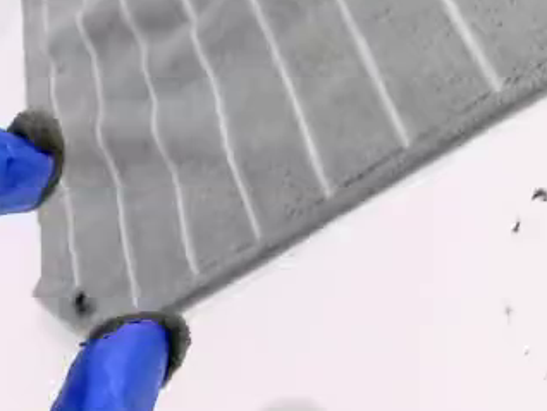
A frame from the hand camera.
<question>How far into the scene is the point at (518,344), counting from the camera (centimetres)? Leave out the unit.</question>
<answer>17</answer>
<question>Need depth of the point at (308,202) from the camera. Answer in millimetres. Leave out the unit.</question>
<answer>215</answer>
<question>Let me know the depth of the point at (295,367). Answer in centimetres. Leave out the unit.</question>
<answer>20</answer>
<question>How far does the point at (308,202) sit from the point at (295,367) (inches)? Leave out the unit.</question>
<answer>2</answer>
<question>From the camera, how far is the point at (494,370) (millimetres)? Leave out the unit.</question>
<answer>169</answer>
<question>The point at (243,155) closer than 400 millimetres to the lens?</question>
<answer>yes</answer>
